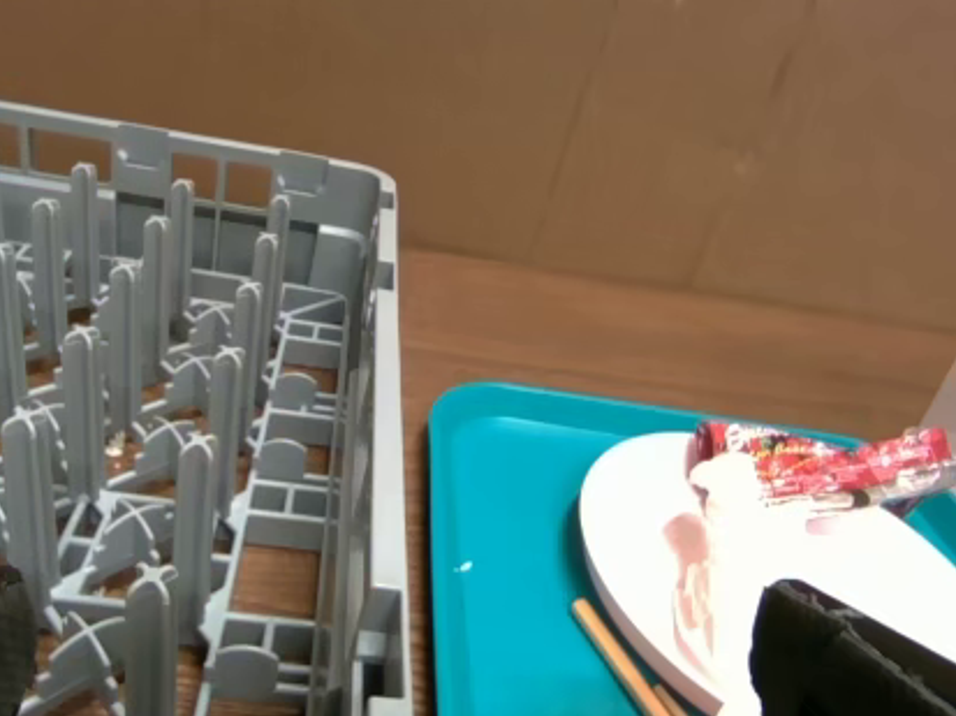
sideways offset the wooden chopstick near column 593, row 626 vs gripper
Answer in mm.
Right 80 mm
Given the gripper's current pointing direction, how far ahead of the fingertips is the wooden chopstick near column 593, row 626, in mm?
151 mm
